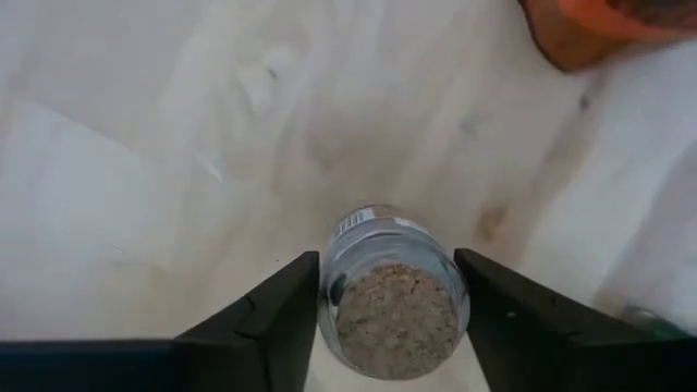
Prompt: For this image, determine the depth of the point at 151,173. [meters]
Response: It's about 0.135 meters away.

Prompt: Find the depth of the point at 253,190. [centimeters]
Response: It's 13.6 centimeters away.

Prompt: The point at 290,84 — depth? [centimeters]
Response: It's roughly 13.0 centimeters from the lens.

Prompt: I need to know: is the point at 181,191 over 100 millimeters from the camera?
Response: Yes.

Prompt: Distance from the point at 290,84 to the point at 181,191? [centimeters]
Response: I get 5.9 centimeters.

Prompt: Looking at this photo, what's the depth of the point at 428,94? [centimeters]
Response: Its depth is about 13.0 centimeters.

